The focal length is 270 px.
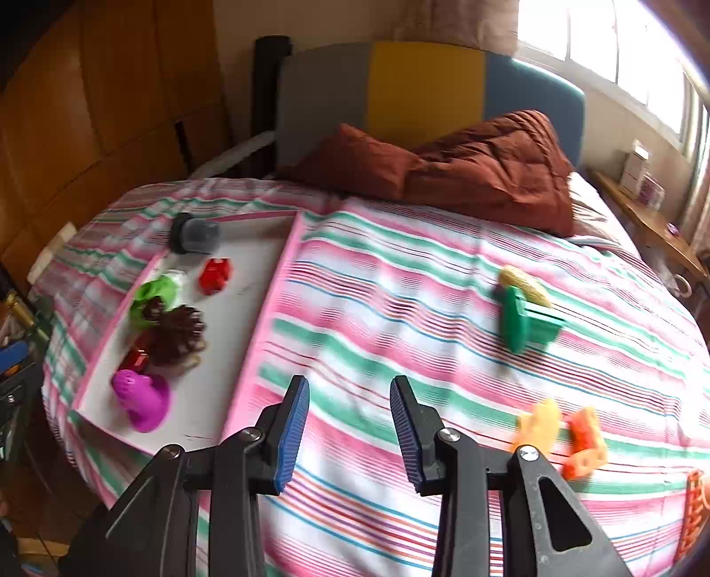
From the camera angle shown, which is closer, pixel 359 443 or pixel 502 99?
pixel 359 443

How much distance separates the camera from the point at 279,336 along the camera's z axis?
0.773 ft

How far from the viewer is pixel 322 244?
0.317m

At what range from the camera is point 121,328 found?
0.228 metres

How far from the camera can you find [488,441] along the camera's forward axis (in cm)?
17.3

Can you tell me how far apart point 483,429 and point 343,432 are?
109 millimetres

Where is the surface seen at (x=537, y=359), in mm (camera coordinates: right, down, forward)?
(184, 48, 218)

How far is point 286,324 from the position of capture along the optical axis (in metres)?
0.243

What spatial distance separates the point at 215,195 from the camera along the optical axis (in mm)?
459

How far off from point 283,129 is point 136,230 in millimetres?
735

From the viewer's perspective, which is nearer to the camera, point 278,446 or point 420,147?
point 278,446

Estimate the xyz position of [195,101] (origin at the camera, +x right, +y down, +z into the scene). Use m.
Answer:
(-0.755, -1.023, 0.880)

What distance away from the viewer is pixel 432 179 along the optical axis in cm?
35.2

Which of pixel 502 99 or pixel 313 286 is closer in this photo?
pixel 313 286

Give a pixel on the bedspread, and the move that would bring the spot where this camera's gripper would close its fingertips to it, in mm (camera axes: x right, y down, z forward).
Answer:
[400, 289], offset (51, -58, 147)

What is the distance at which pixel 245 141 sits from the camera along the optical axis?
2.691ft

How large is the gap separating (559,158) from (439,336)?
1.563 feet

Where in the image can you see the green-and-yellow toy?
(526,311)

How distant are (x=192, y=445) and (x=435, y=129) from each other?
3.166 ft
